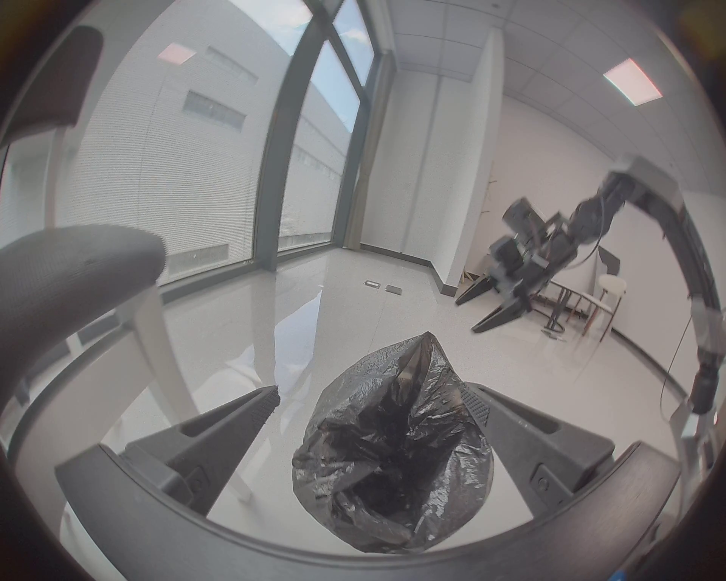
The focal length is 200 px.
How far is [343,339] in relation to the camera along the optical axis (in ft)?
2.558

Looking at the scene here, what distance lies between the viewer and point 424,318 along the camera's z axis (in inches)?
43.94

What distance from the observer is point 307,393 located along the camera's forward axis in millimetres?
503

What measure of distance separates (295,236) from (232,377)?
1.499 meters

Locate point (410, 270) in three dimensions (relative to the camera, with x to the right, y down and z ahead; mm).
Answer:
(571, -245, 2250)

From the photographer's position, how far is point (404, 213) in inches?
102.51

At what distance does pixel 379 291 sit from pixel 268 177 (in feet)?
3.530

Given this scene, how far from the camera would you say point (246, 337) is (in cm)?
64.2

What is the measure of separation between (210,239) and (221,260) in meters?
0.152

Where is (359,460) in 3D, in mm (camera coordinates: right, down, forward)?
(-2, 183, 170)

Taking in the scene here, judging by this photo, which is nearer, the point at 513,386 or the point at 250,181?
the point at 513,386

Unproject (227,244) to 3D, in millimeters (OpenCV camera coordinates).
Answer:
(-802, -280, 1007)

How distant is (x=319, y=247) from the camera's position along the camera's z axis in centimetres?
216.3

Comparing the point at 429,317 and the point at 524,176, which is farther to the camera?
the point at 524,176

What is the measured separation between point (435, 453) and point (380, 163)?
2976 mm

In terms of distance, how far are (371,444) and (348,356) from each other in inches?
19.78

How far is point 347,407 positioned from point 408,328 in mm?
784

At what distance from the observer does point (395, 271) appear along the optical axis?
6.722ft

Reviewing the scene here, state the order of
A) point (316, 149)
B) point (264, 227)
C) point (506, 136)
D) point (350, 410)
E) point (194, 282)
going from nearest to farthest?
point (350, 410) < point (194, 282) < point (264, 227) < point (316, 149) < point (506, 136)

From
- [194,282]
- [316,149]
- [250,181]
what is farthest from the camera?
[316,149]

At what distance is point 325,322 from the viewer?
868mm

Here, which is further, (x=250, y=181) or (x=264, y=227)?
(x=264, y=227)

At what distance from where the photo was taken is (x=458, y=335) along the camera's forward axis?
3.288 feet
